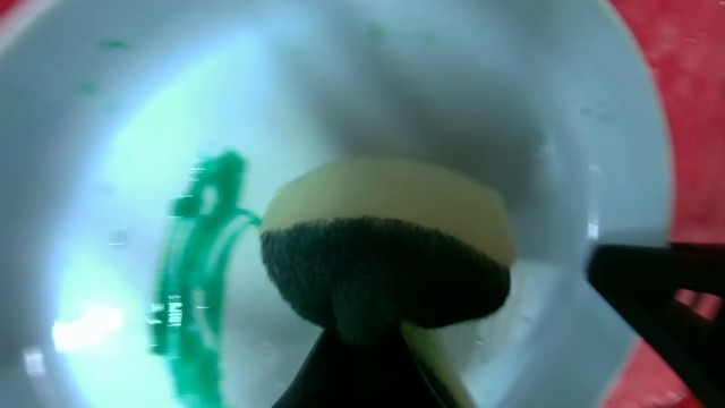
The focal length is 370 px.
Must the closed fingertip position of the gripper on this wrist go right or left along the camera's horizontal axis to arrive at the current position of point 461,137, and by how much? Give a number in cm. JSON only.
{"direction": "right", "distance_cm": 2.8}

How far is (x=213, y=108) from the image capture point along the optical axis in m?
0.08

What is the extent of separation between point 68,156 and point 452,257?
3.84 inches

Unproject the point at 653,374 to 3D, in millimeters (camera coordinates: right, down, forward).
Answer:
(129, 75, 162)

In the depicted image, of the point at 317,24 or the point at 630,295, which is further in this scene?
the point at 630,295

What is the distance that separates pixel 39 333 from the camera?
0.278 feet

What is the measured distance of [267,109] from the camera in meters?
0.09

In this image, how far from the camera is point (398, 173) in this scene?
0.10m

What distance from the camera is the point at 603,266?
0.12m

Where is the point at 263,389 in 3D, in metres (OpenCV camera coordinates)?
(-0.029, 0.054, 0.107)

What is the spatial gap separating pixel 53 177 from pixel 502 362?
0.14 m

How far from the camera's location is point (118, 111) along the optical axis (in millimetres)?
79

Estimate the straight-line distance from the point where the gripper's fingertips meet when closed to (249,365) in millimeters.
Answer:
35

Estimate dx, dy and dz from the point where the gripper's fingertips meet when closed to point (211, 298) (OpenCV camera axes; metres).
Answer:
(-0.039, -0.009, 0.001)

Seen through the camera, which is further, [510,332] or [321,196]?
[510,332]

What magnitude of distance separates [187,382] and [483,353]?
0.09 meters

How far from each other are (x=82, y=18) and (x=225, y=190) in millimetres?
43

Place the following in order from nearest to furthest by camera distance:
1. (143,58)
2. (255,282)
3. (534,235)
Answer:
1. (143,58)
2. (255,282)
3. (534,235)

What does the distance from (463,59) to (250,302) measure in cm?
8.5

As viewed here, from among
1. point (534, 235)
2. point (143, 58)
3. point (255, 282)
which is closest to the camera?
point (143, 58)

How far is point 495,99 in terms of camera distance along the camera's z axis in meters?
0.10

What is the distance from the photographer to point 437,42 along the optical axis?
3.53 inches

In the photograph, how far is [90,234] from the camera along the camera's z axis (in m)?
0.08

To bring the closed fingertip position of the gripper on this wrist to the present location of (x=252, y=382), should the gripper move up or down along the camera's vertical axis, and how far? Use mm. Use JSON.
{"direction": "down", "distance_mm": 17}

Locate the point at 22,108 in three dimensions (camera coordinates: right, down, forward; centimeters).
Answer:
(-6.6, -1.9, 7.1)

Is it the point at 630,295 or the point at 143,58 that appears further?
the point at 630,295
